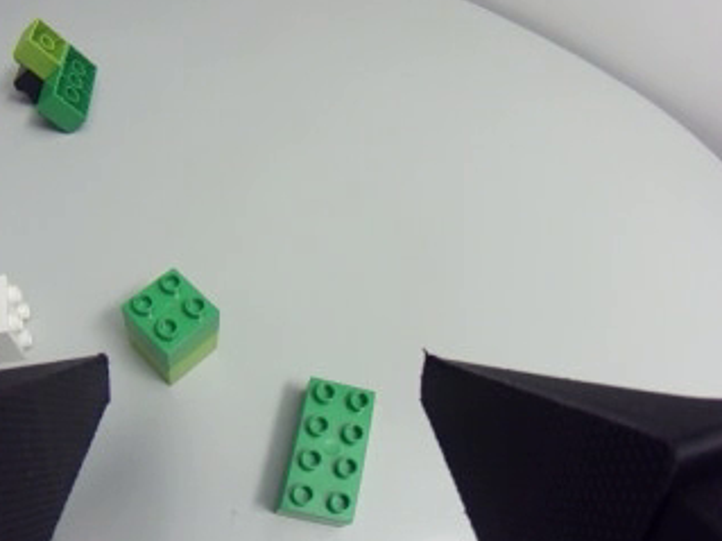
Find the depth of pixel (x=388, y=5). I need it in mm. 505mm.
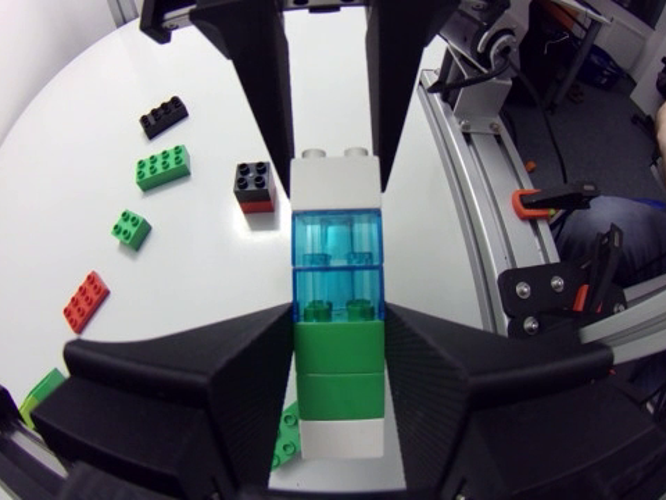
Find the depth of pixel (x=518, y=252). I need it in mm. 237mm.
